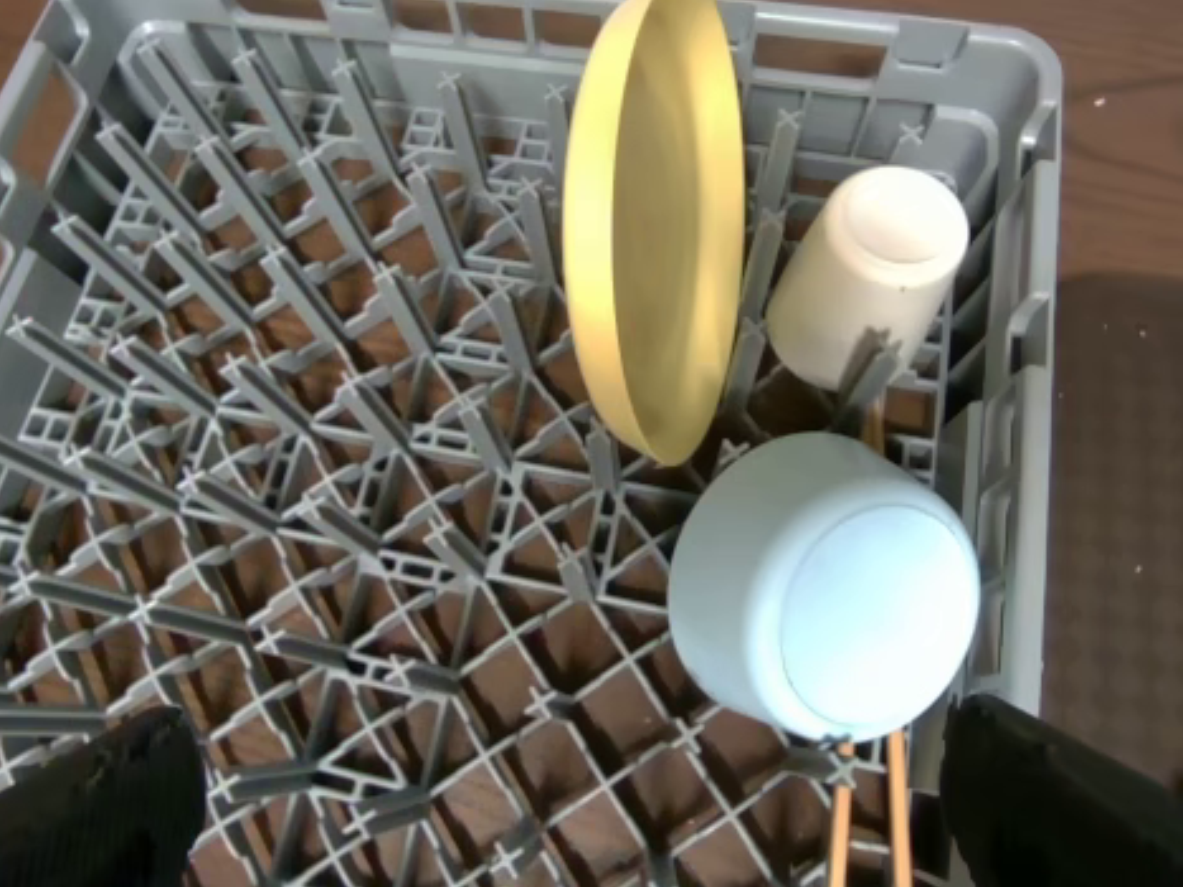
### How wide does the white bowl measure?
a) 8.7in
b) 17.9in
c) 36.7in
d) 4.2in
d

### Give the 3D distance separating the yellow plate at (652, 211) and the white bowl at (822, 579).
a) 6.8in
b) 13.9in
a

